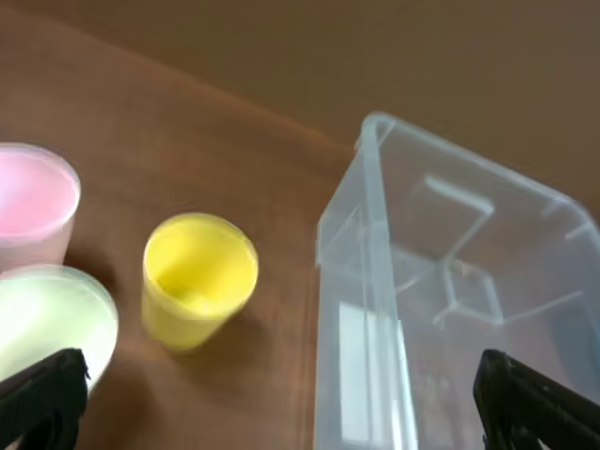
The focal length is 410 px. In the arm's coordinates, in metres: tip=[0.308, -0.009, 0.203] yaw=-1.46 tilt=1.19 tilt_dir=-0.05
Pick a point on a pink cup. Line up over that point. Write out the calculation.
Pink cup: at (3, 193)
Spot straight below the gripper: below the picture
Offset right in the picture ≈ -0.142 m
Offset up in the picture ≈ 0.163 m
Picture right, in the arm's axes = (cos(yaw), sin(yaw)) = (cos(-1.46), sin(-1.46)) = (0.111, -0.994)
Picture up, in the arm's axes = (-sin(yaw), cos(yaw)) = (0.994, 0.111)
Move = offset right * picture right + offset up * picture up = -0.142 * (0.111, -0.994) + 0.163 * (0.994, 0.111) = (0.146, 0.159) m
Target = tip + move = (0.308, -0.009) + (0.146, 0.159) = (0.454, 0.150) m
Length of the move = sqrt(0.146^2 + 0.159^2) = 0.216 m
Lined up already (within 0.02 m)? 0.216 >= 0.02, so no
